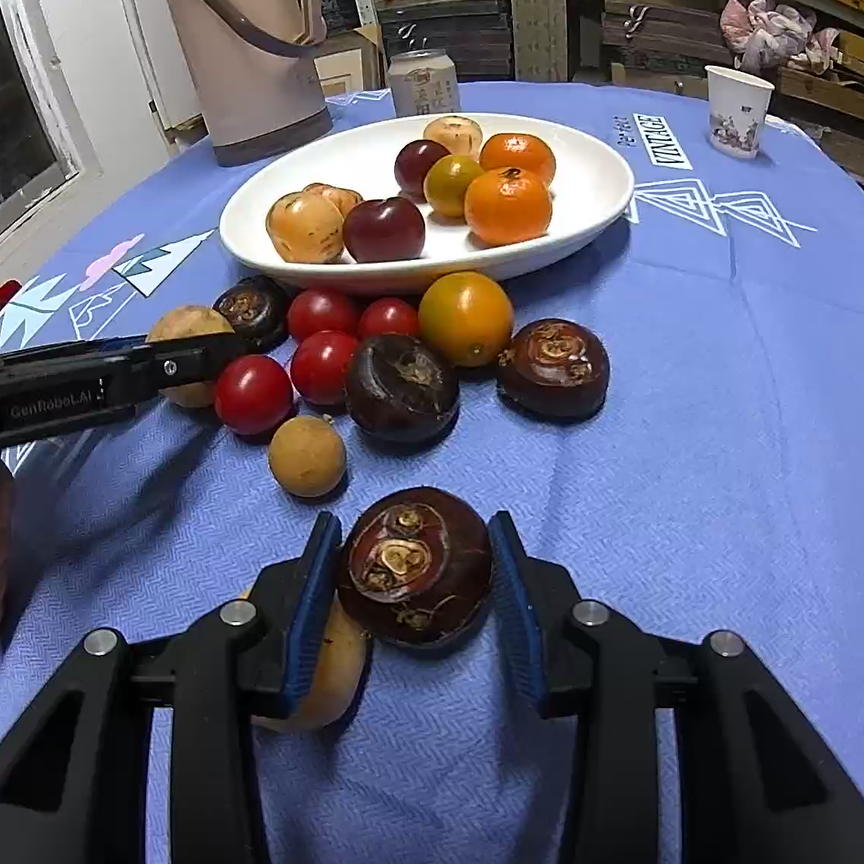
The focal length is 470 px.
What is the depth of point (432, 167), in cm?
24.6
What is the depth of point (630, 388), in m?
0.17
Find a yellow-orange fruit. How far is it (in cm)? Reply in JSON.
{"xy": [467, 317], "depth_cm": 16.6}
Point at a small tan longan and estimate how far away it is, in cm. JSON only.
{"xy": [308, 456], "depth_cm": 14.8}
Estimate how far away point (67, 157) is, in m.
1.00
